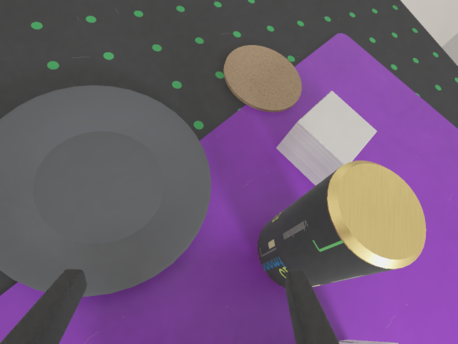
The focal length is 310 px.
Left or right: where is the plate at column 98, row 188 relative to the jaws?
Left, as far as I can tell.
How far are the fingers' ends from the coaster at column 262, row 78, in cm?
Close to 29.4 centimetres.
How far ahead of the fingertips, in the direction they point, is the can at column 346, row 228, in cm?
Approximately 5.0 centimetres.
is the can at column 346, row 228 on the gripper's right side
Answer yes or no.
Yes
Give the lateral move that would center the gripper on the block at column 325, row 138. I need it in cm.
Looks like 10.5 centimetres right.
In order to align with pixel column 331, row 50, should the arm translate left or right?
Right, no doubt.
